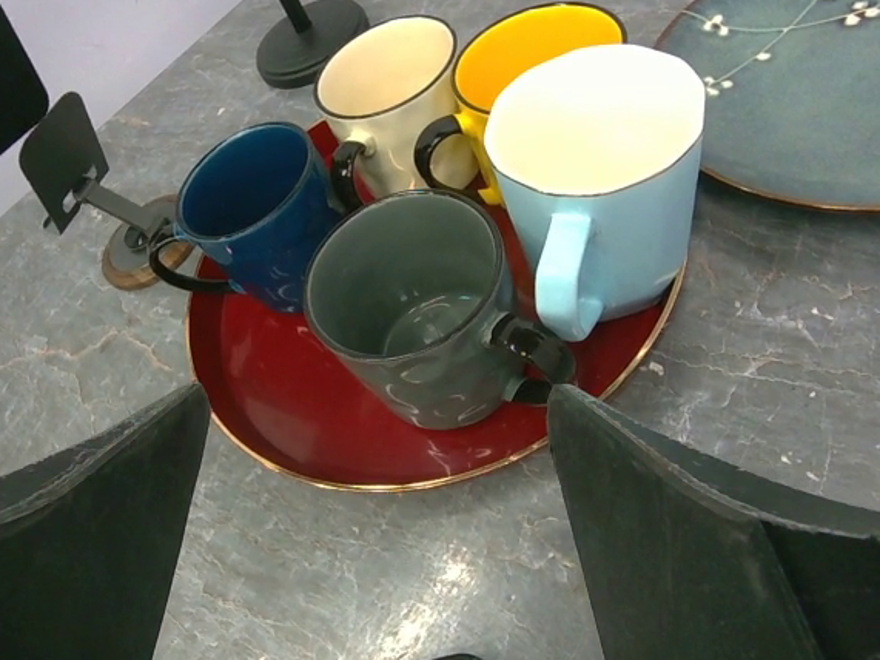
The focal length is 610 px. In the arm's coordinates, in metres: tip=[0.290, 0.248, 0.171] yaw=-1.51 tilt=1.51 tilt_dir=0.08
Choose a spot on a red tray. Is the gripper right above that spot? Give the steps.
Red tray: at (288, 404)
Where the gripper would land: (499, 561)
Error right in the image ≈ -0.110 m
Error up in the image ≈ 0.096 m
Image right, in the arm's axes = (cos(yaw), sin(yaw)) = (cos(-1.51), sin(-1.51)) = (0.061, -0.998)
Image up, in the arm's axes = (-sin(yaw), cos(yaw)) = (0.998, 0.061)
Move = error right × image right + error up × image up = -0.110 × (0.061, -0.998) + 0.096 × (0.998, 0.061) = (0.089, 0.116) m
New position = tip + move = (0.290, 0.248) + (0.089, 0.116) = (0.379, 0.364) m
Distance to move = √(0.089² + 0.116²) = 0.146 m
Lined up (within 0.02 m)? 0.146 ≥ 0.02, so no
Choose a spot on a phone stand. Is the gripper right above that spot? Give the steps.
Phone stand: at (63, 161)
Where the gripper would land: (499, 561)
Error right in the image ≈ -0.239 m
Error up in the image ≈ 0.250 m
Image right, in the arm's axes = (cos(yaw), sin(yaw)) = (cos(-1.51), sin(-1.51)) = (0.061, -0.998)
Image up, in the arm's axes = (-sin(yaw), cos(yaw)) = (0.998, 0.061)
Move = error right × image right + error up × image up = -0.239 × (0.061, -0.998) + 0.250 × (0.998, 0.061) = (0.235, 0.254) m
New position = tip + move = (0.290, 0.248) + (0.235, 0.254) = (0.525, 0.502) m
Distance to move = √(0.235² + 0.254²) = 0.346 m
Lined up (within 0.02 m)? 0.346 ≥ 0.02, so no
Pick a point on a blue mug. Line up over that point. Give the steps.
Blue mug: at (258, 204)
Where the gripper would land: (499, 561)
Error right in the image ≈ -0.121 m
Error up in the image ≈ 0.221 m
Image right, in the arm's axes = (cos(yaw), sin(yaw)) = (cos(-1.51), sin(-1.51)) = (0.061, -0.998)
Image up, in the arm's axes = (-sin(yaw), cos(yaw)) = (0.998, 0.061)
Move = error right × image right + error up × image up = -0.121 × (0.061, -0.998) + 0.221 × (0.998, 0.061) = (0.213, 0.134) m
New position = tip + move = (0.290, 0.248) + (0.213, 0.134) = (0.503, 0.382) m
Distance to move = √(0.213² + 0.134²) = 0.252 m
Lined up already (within 0.02 m)? 0.252 ≥ 0.02, so no
